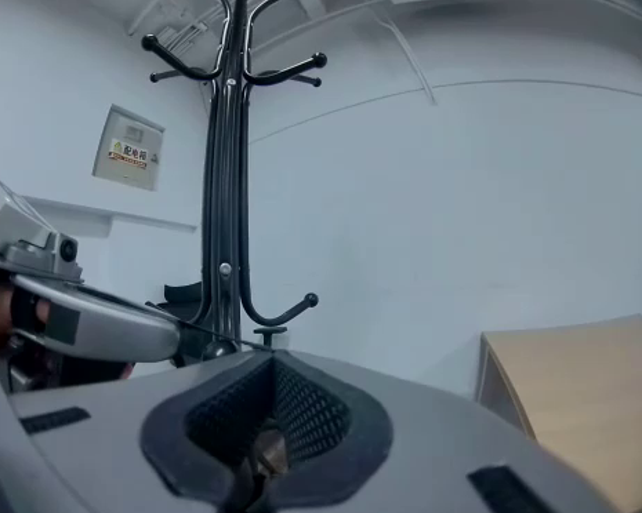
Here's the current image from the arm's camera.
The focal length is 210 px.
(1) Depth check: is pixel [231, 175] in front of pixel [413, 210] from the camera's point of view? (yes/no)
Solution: Yes
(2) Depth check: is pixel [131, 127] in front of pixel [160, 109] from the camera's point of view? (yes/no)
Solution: Yes
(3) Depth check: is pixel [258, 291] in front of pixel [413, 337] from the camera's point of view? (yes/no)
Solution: No
